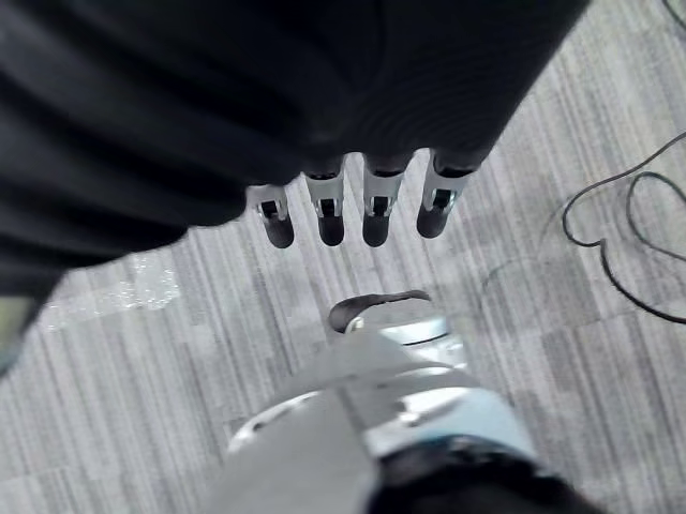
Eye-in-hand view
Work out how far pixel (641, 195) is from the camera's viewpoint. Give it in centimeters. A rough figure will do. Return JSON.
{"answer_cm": 57}
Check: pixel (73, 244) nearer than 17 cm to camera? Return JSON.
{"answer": true}
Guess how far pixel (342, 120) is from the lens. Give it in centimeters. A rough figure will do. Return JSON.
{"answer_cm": 7}
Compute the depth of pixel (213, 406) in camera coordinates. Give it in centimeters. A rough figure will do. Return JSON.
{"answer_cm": 66}
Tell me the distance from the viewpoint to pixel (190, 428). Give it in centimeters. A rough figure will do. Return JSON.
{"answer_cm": 67}
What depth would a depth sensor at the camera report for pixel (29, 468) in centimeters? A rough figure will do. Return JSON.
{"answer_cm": 71}
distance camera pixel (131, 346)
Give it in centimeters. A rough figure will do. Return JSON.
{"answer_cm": 67}
